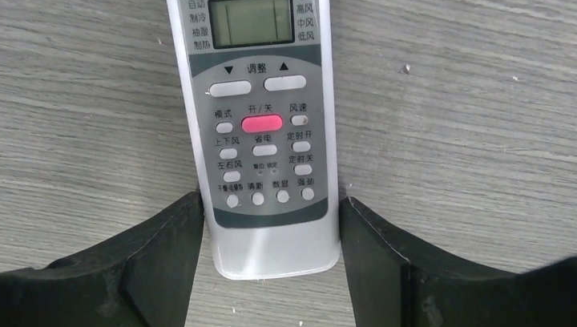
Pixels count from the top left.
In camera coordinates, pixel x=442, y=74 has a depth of 13.9 cm.
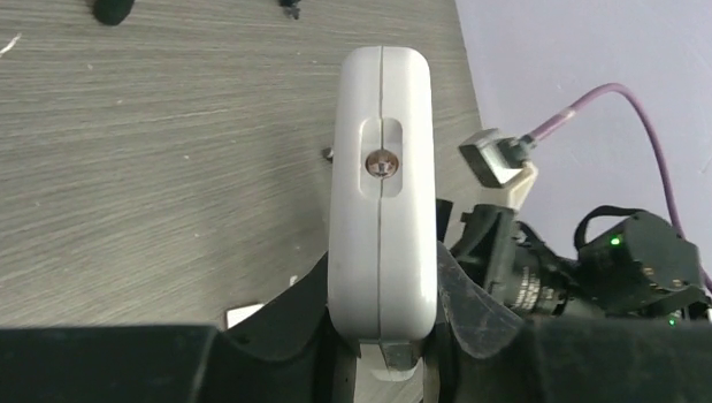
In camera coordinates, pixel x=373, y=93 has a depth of 8.9 cm.
